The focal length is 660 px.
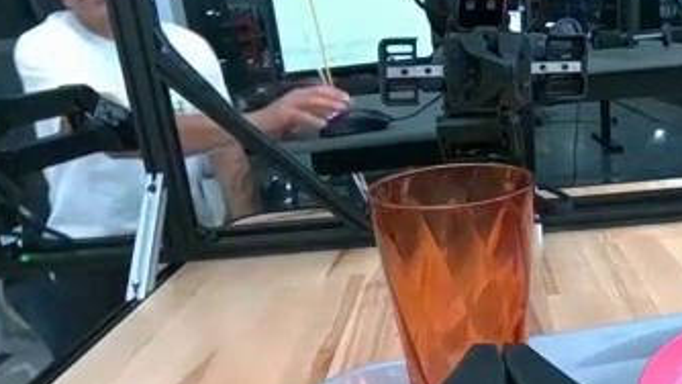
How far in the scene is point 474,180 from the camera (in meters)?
0.382

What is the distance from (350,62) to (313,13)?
0.258 metres

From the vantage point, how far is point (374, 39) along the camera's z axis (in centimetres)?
301.0

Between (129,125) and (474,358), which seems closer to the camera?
(474,358)

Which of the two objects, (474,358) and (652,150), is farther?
(652,150)

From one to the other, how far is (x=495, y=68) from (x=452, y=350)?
257 millimetres

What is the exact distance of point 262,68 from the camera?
3.583 metres

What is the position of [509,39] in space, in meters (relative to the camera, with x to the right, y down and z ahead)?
(0.138, -0.124, 0.541)

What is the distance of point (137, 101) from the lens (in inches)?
30.16

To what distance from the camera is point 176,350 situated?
22.72 inches

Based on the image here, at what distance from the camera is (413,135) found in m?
1.099

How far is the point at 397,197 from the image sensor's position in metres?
0.375

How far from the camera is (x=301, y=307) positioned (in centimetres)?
62.6

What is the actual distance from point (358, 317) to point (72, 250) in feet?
1.403

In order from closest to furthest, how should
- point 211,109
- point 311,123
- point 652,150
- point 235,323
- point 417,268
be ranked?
point 417,268 < point 235,323 < point 211,109 < point 311,123 < point 652,150

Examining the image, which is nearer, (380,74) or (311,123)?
(380,74)

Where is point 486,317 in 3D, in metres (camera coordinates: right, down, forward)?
(0.077, 0.066, 0.340)

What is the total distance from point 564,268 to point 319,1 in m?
2.591

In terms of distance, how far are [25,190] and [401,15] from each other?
229.2 cm

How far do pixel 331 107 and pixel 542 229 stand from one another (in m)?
0.560

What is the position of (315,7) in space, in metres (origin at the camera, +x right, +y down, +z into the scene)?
(-0.095, -0.800, 3.043)

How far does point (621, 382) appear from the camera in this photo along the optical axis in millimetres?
415

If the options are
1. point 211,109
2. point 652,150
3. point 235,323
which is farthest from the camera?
point 652,150
